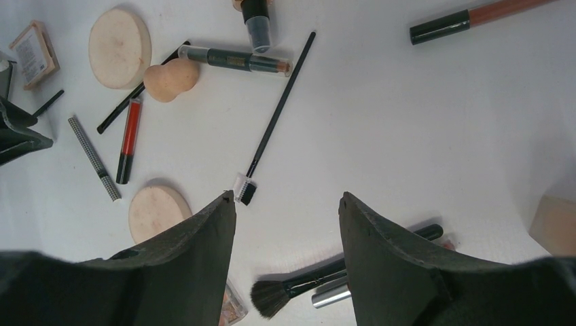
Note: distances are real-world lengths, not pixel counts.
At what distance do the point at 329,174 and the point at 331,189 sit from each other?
0.014 meters

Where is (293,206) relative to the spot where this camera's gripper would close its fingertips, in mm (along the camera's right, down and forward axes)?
(5, 24, 130)

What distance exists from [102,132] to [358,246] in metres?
0.379

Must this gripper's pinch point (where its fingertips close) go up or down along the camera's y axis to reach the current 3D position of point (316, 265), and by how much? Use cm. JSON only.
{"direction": "down", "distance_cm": 8.1}

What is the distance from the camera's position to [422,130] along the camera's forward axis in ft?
0.760

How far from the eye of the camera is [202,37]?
301 mm

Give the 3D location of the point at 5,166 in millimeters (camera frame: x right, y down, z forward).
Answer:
(-454, 6, 463)

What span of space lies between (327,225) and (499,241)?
13.4 cm

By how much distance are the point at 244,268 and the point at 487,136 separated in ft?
0.829

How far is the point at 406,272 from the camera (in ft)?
0.216

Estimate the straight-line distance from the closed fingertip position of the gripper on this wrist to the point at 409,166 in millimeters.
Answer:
133

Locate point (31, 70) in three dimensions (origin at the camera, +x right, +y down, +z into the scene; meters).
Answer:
(-0.355, -0.127, 0.397)

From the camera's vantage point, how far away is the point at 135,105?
336 millimetres

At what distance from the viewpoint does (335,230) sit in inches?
10.50

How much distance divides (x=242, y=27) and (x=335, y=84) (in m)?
0.110

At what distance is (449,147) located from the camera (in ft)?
0.740

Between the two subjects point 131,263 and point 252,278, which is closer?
point 131,263

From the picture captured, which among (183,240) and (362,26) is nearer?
(183,240)

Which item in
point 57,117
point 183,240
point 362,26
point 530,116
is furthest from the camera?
point 57,117

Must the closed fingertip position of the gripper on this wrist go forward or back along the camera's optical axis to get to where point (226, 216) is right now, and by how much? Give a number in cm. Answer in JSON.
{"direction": "back", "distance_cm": 2.5}

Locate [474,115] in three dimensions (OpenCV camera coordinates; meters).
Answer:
(0.137, -0.036, 0.217)

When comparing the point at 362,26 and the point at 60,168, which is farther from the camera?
the point at 60,168

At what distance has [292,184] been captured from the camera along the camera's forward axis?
27.9cm

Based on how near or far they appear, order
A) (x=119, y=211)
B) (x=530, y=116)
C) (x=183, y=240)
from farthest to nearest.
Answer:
(x=119, y=211)
(x=530, y=116)
(x=183, y=240)

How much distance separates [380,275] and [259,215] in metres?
0.219

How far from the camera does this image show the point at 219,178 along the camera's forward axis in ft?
1.016

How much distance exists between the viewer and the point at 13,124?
1.071ft
